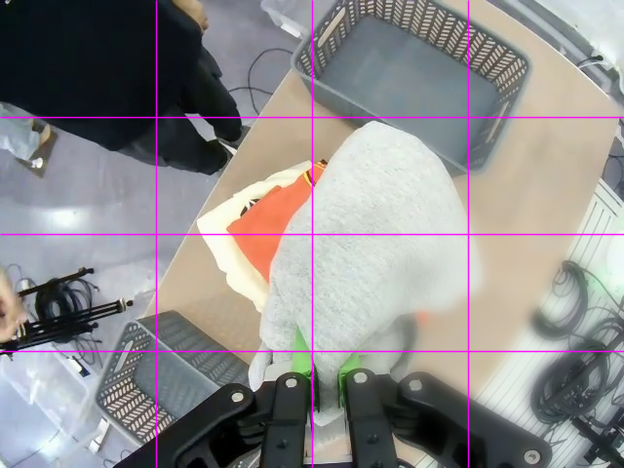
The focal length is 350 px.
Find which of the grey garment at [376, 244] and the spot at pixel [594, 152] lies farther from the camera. The spot at pixel [594, 152] sits farther back.
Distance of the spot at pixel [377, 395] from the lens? That's 95 millimetres.
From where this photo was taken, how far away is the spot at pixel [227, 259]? The depth is 517 millimetres.
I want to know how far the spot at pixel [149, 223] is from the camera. 1547 millimetres.
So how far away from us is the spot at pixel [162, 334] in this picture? Somewhere near 503 millimetres.
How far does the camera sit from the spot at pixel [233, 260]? Its depth is about 517 millimetres.
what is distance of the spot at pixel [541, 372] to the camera Estimated at 659 millimetres.
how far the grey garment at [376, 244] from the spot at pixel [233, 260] Looks like 410 millimetres.
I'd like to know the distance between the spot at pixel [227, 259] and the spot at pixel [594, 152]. The distance is about 698 millimetres.
